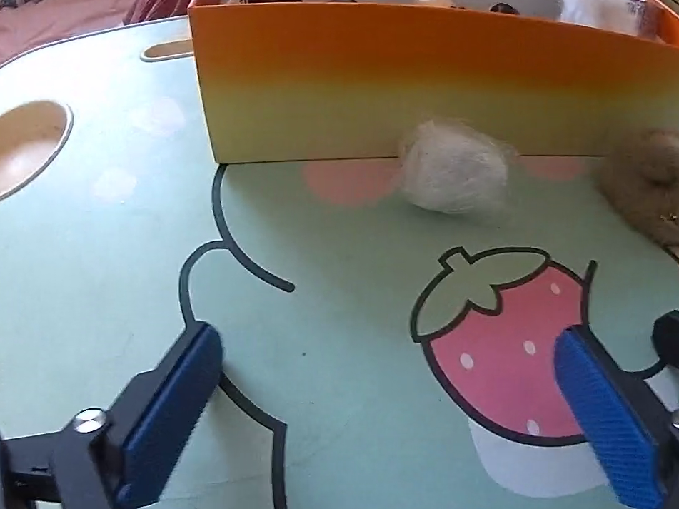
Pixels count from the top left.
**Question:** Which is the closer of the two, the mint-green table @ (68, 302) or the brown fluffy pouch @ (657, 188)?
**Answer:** mint-green table

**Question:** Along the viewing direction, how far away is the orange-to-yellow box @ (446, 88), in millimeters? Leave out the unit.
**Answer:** 154

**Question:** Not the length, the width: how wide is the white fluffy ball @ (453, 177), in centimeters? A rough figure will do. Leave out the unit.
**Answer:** 4

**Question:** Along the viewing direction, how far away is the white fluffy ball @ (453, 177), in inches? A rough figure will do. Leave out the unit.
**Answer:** 6

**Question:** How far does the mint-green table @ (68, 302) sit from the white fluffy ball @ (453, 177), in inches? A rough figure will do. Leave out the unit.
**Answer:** 5

